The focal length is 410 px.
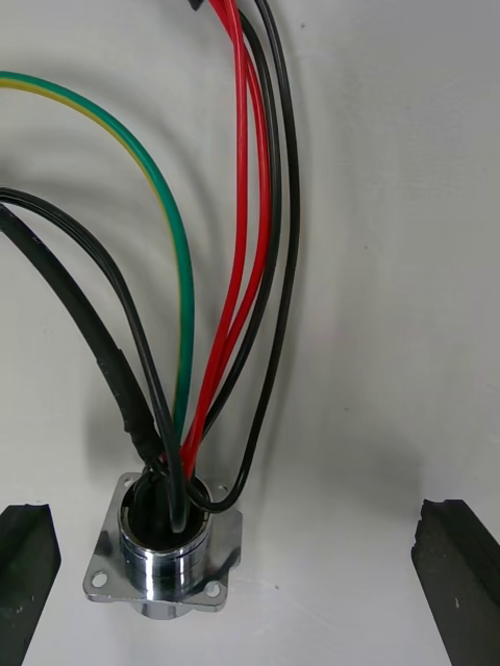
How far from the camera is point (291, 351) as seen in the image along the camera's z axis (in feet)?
0.32

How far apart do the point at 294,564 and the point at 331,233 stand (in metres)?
0.09

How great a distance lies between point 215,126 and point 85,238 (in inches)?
1.51

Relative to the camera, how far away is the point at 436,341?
9.2cm

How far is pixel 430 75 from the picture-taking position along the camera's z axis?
84mm

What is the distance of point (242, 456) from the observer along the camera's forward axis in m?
0.10

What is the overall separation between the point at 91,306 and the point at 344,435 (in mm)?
65

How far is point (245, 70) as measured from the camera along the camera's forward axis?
86 mm

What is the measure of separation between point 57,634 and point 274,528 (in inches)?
3.11

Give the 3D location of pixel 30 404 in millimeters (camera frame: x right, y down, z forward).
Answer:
(-58, 20, 109)

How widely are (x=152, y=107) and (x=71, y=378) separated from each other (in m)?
0.07

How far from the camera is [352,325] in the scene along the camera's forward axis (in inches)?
3.72

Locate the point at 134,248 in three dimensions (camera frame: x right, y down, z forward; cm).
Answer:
(-2.7, -2.0, 9.9)

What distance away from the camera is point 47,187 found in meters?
0.10

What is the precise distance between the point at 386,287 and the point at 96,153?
0.07 m

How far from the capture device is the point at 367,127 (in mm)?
87

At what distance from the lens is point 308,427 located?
10.0cm

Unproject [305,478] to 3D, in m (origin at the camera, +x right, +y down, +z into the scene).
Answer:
(0.015, 0.037, 0.102)
